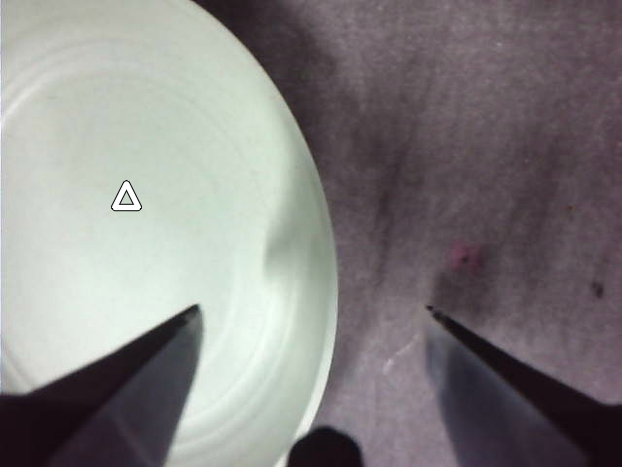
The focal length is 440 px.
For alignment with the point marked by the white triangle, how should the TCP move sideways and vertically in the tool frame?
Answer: Left by 3.1 inches, up by 0.9 inches.
